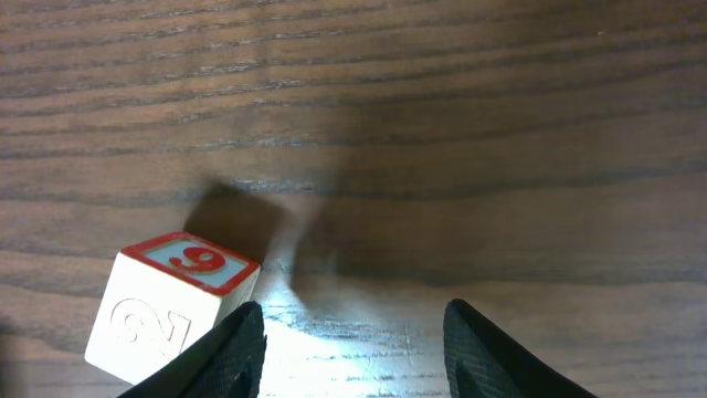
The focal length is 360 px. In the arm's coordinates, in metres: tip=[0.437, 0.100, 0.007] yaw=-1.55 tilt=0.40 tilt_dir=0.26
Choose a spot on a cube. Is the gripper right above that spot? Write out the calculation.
Cube: at (180, 281)
Where the gripper would land: (355, 307)
Offset right in the image ~ -0.041 m
Offset up in the image ~ 0.013 m
Image right, in the arm's axes = (cos(yaw), sin(yaw)) = (cos(-1.55), sin(-1.55)) = (0.021, -1.000)
Image up, in the arm's axes = (-sin(yaw), cos(yaw)) = (1.000, 0.021)
Move = offset right * image right + offset up * image up = -0.041 * (0.021, -1.000) + 0.013 * (1.000, 0.021) = (0.012, 0.041) m
Goal = tip + move = (0.437, 0.100) + (0.012, 0.041) = (0.449, 0.141) m
Length of the move = sqrt(0.012**2 + 0.041**2) = 0.043 m
Lined up (within 0.02 m)? 0.043 >= 0.02, so no
